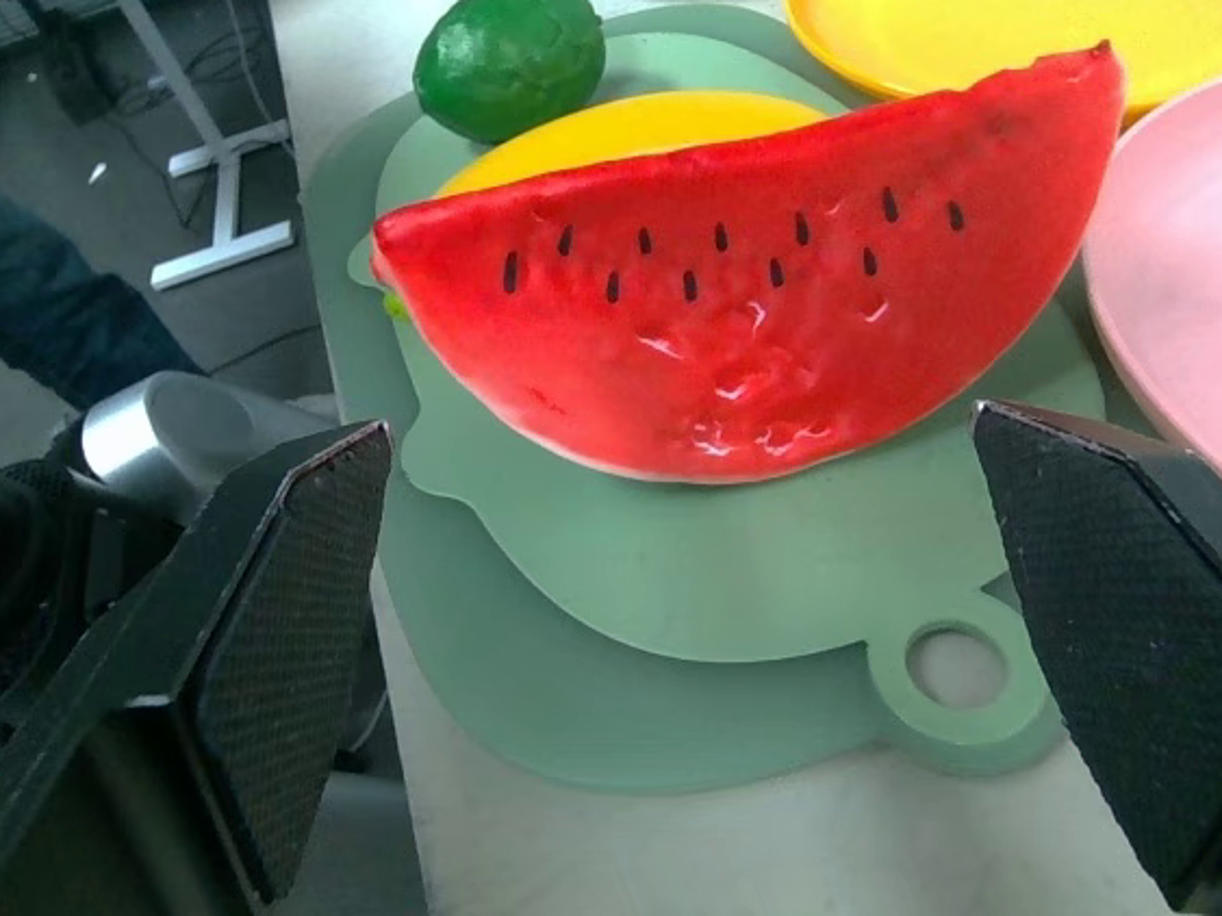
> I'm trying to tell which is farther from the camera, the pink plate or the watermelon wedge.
The pink plate
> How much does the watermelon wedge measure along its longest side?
14.2 centimetres
